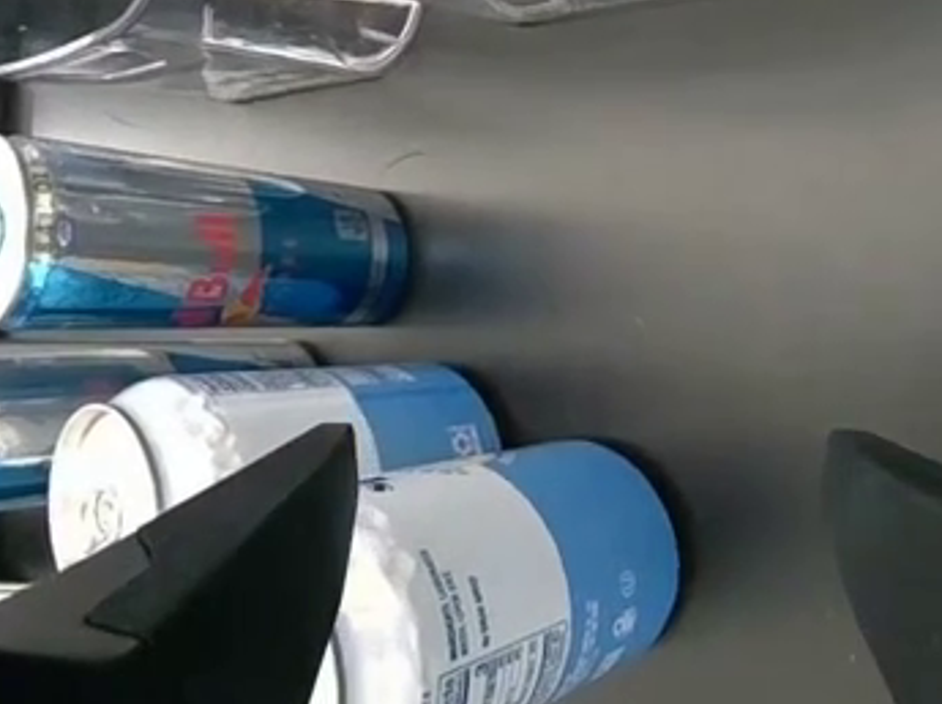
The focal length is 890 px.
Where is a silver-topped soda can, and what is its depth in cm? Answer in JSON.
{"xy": [151, 446], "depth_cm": 21.5}
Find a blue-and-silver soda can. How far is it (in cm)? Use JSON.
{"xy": [102, 238], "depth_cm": 23.6}
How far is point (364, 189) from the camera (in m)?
0.33
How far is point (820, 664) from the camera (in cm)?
22.7
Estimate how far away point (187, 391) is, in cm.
22.3
